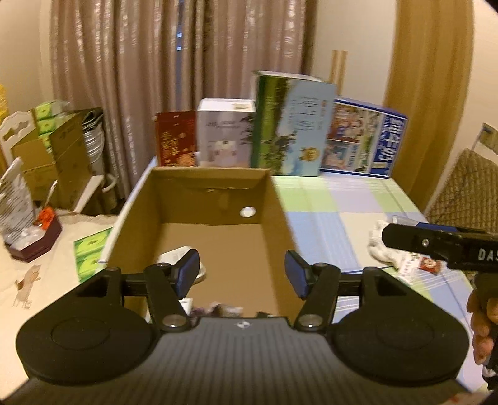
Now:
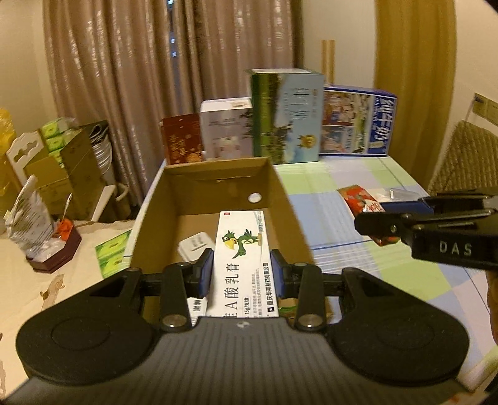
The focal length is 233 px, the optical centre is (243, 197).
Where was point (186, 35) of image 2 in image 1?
[193, 29]
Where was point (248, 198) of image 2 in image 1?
[240, 212]
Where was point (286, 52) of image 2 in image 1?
[294, 58]
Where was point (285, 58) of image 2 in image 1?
[292, 64]
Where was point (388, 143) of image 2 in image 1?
[392, 165]
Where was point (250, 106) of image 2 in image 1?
[252, 110]
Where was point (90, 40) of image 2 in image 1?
[95, 22]
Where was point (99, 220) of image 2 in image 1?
[82, 211]
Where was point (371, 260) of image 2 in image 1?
hidden
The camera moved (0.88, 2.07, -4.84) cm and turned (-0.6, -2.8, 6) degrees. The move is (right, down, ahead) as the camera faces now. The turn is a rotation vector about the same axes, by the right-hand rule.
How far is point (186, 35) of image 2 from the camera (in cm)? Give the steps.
Same point in image 1: (193, 29)
Lens distortion: too large to triangulate
Depth by eye ≈ 114.0 cm
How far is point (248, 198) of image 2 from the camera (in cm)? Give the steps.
Same point in image 1: (240, 212)
Lens distortion: small
Without the rotation = (240, 212) rotated by (0.6, 2.8, -6) degrees = (253, 209)
Disparity in y = 209 - 198 = 11 px
Pixels from centre = 209 - 197 = 12 px
Depth = (focal length * move down - pixels from centre * move ahead) / disparity = (233 * 2.07 - 12 * (-4.84)) / 11 = (482.31 - (-58.08)) / 11 = 540.39 / 11 = 49.1 cm
